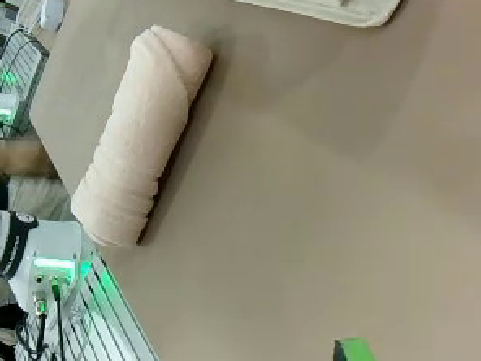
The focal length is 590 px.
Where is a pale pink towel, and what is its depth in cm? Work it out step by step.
Location: (112, 202)
Endpoints: (95, 240), (178, 35)
Size in pixels = sqrt((178 - 95)^2 + (240 - 35)^2) = 221 px
True size ≈ 21.1 cm
Distance = focal length * true size / size in pixels = 590 * 21.1 / 221 = 56.3 cm
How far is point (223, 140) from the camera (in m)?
0.51
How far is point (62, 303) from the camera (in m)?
1.07
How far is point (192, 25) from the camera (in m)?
0.62
